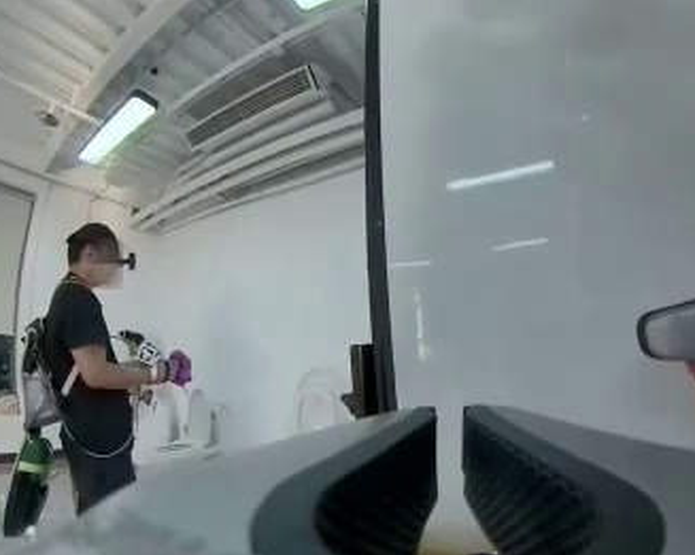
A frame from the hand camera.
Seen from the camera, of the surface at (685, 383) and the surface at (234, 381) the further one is the surface at (234, 381).
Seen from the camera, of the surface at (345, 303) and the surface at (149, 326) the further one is the surface at (149, 326).
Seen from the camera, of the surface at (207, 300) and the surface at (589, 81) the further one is the surface at (207, 300).
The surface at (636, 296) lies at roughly 0.19 m from the camera.
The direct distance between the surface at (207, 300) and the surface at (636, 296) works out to 3.03 m.
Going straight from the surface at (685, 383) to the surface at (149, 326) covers 3.93 m.
